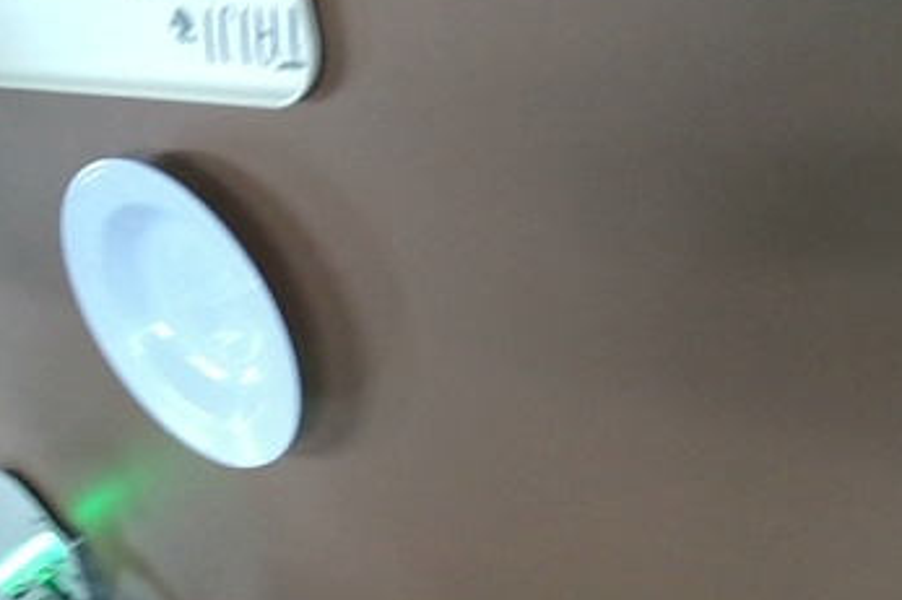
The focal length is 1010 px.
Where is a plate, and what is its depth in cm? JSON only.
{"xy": [180, 310], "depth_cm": 68.3}
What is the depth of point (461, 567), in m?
0.637
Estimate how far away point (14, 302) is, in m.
0.888
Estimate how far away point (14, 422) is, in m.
1.040
